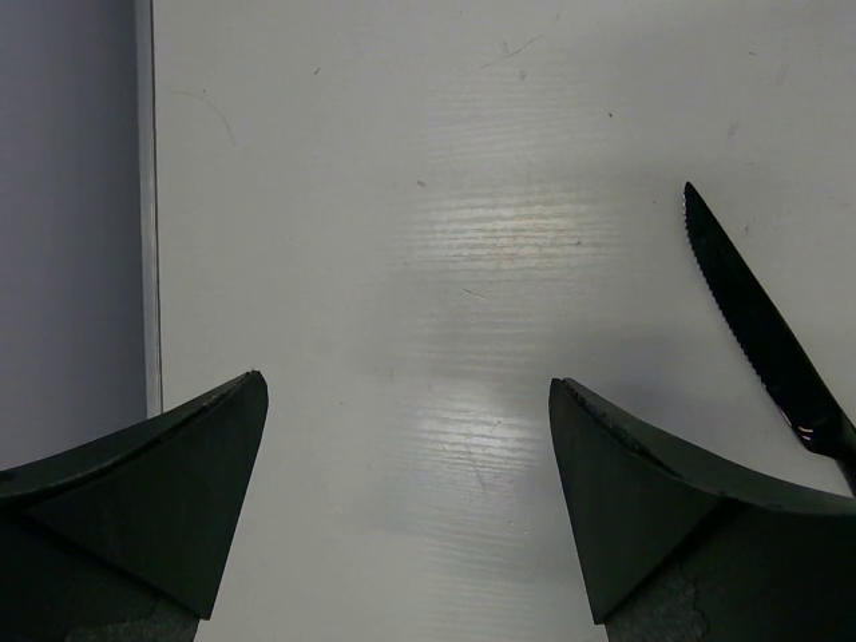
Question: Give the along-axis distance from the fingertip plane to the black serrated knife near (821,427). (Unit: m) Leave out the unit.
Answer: 0.021

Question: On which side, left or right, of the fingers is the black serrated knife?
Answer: right

